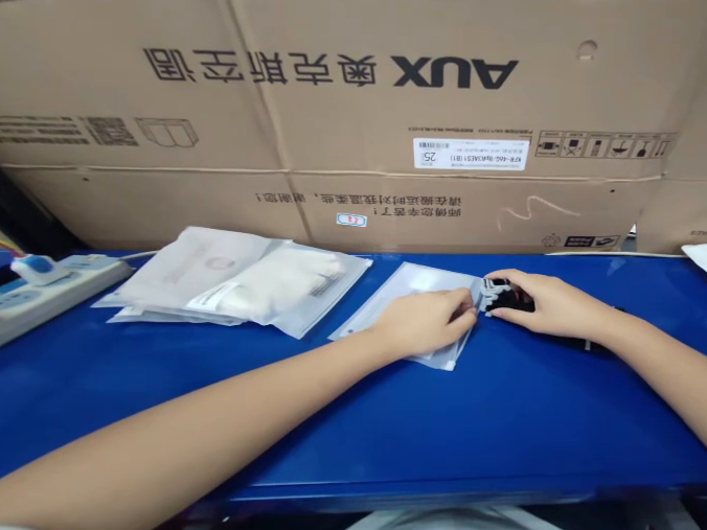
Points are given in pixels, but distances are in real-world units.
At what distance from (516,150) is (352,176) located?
0.222 metres

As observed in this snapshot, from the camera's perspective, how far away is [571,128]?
1.118 feet

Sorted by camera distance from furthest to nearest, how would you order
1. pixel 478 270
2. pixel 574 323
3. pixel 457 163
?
pixel 478 270
pixel 457 163
pixel 574 323

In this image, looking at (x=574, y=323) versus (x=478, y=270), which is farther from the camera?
(x=478, y=270)

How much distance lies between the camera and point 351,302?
45.0 cm

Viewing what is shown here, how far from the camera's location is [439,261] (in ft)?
1.875

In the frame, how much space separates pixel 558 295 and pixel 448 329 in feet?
0.411

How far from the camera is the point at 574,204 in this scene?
41.7cm

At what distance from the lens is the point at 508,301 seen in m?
0.364

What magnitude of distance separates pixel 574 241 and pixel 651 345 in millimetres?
298

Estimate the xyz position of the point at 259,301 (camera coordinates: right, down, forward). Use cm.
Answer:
(-9.7, 5.4, 42.5)

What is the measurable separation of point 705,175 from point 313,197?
1.842ft

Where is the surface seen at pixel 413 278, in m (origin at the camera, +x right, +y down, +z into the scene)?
(0.086, 0.026, 0.478)

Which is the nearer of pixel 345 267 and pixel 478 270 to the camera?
pixel 345 267

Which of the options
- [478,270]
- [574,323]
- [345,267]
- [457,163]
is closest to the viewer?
[574,323]

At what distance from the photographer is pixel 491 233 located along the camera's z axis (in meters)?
0.496

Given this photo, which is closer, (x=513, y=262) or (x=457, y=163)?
(x=457, y=163)

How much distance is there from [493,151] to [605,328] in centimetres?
30.5

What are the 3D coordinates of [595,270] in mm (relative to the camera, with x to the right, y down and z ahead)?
(418, 13, 496)

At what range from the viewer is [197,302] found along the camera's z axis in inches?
17.09

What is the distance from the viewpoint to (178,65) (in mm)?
423

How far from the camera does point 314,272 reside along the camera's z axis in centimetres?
48.1

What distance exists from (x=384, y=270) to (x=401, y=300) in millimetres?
145
